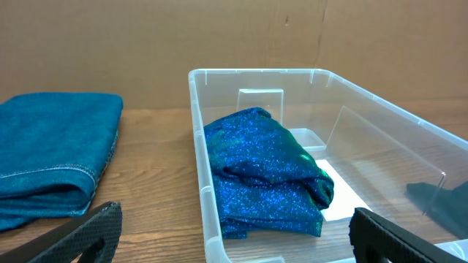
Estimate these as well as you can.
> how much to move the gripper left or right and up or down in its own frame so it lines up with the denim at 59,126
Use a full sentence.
In gripper coordinates, pointing the fingers straight at the denim at 59,126 calls for a shift of 28.6 centimetres to the left and 8.8 centimetres down.
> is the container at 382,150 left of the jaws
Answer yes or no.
no
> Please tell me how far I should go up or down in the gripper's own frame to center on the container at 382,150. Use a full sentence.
The TCP, moving up or down in the gripper's own frame to center on the container at 382,150, needs to go 10.4 centimetres down.
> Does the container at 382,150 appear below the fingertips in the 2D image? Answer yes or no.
No.
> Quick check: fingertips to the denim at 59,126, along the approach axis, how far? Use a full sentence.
In the pointing direction, the distance still to close between the jaws and the denim at 59,126 is 27.6 centimetres.
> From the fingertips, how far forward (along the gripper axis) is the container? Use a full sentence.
The approach-axis offset between the TCP and the container is 22.9 centimetres.
